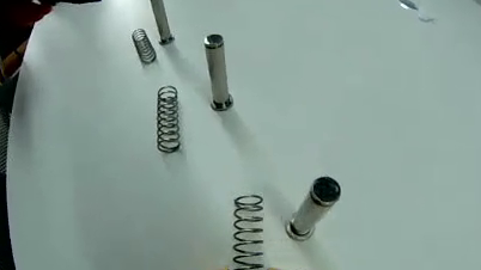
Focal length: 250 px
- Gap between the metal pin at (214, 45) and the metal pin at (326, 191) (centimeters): 9.2
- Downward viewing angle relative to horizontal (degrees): 56
